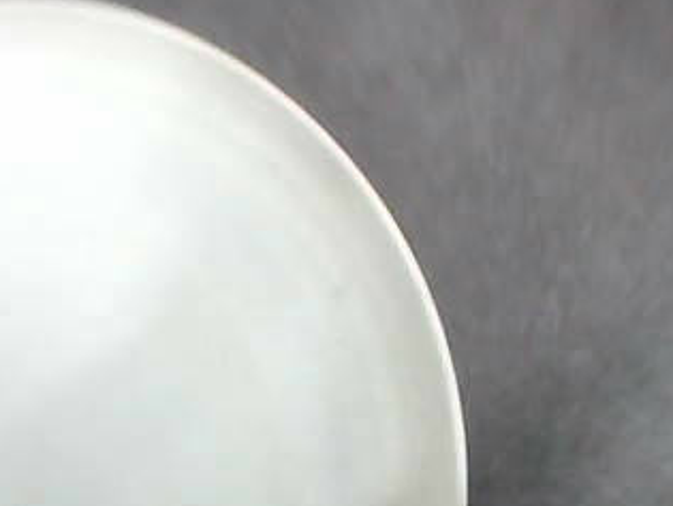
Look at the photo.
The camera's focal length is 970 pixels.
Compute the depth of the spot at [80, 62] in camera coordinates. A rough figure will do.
22 centimeters
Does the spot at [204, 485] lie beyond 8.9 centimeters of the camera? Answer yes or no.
yes
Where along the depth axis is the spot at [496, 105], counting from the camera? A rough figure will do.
22 centimeters
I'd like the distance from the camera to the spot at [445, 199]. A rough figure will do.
22 centimeters
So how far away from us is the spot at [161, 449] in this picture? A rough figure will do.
22 centimeters
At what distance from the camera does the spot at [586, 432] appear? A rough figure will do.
21 centimeters
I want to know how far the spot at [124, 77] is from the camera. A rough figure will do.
22 centimeters
